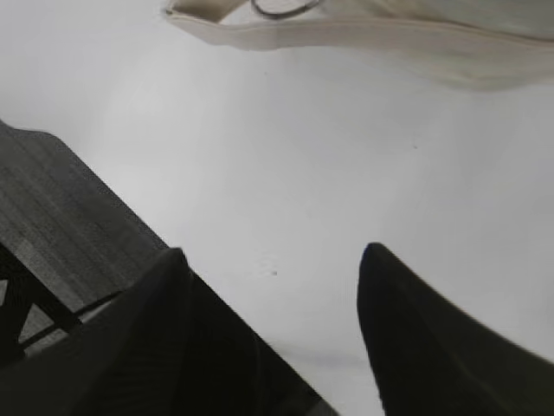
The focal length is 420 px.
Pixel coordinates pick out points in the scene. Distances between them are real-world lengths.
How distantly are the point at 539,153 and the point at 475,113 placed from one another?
0.033 metres

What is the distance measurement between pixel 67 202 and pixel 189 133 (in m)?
1.074

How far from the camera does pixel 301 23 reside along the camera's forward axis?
0.242 m

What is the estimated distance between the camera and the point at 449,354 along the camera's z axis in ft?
0.227

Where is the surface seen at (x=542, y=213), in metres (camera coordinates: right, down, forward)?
(0.120, 0.010, 0.195)

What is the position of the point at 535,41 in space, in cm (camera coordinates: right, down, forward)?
(11.5, -6.8, 19.2)

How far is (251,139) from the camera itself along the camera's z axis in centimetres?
25.6

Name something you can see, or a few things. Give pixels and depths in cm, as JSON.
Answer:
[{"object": "dark floor", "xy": [61, 208], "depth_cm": 121.4}]

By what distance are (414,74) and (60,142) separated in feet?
0.847

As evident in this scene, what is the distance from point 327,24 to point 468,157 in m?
0.103

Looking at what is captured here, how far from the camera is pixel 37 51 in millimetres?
333

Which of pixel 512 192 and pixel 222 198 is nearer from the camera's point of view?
pixel 512 192

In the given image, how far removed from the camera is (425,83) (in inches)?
8.40

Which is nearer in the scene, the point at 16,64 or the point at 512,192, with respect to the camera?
the point at 512,192

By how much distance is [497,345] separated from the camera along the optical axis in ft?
0.237

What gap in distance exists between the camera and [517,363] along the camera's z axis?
66 millimetres

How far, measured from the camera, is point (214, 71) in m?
0.267

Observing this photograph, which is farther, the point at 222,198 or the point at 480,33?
the point at 222,198
